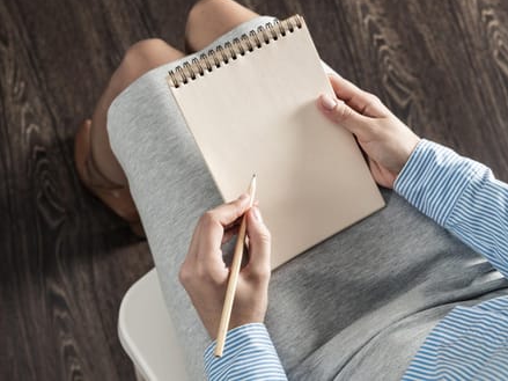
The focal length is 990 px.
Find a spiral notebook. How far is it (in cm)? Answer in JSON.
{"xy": [275, 136], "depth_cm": 94.4}
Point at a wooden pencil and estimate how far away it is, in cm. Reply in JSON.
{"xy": [234, 276], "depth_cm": 85.1}
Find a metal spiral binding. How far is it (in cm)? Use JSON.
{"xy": [232, 50], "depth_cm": 92.7}
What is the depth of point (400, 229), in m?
0.976
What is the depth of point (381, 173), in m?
0.976
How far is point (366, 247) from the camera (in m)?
0.968
